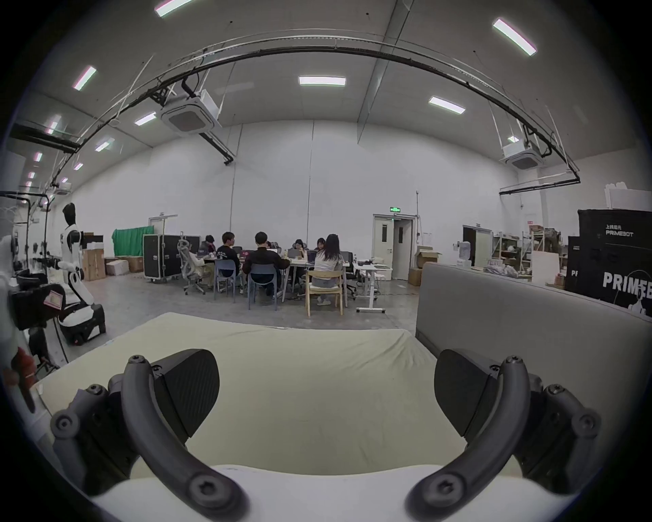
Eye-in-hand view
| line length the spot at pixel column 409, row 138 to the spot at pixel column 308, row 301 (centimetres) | 669 |
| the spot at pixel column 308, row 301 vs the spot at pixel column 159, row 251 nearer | spot at pixel column 308, row 301 |
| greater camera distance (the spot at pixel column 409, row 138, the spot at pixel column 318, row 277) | spot at pixel column 409, row 138 |
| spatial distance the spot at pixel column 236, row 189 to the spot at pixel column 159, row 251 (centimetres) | 318 |
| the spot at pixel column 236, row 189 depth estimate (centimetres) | 571 |
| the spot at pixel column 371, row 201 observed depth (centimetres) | 591 |
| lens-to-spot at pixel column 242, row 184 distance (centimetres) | 570 |
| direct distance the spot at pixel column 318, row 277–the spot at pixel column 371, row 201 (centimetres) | 406 |
